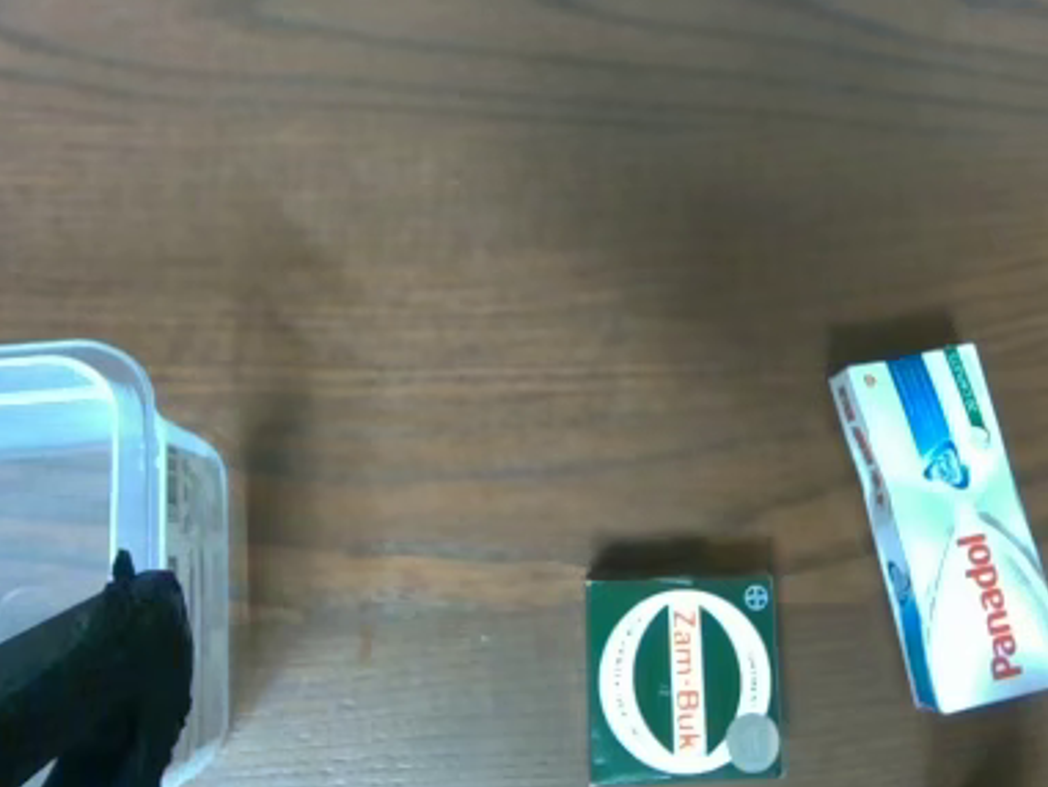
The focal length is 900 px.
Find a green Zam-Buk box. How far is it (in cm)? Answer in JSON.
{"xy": [680, 631], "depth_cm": 29.0}
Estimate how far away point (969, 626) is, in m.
0.295
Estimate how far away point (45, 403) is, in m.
0.254
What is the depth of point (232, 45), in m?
0.361
